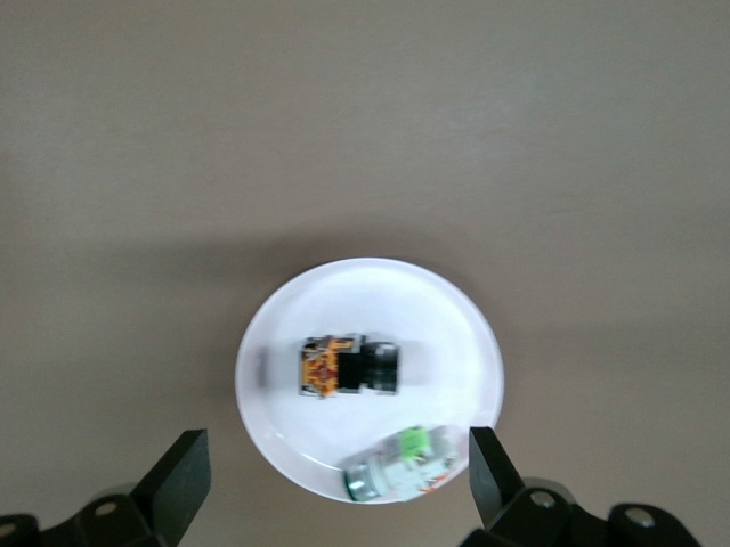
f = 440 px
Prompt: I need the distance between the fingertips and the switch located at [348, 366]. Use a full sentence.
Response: The switch located at [348, 366] lies roughly 125 millimeters from the fingertips.

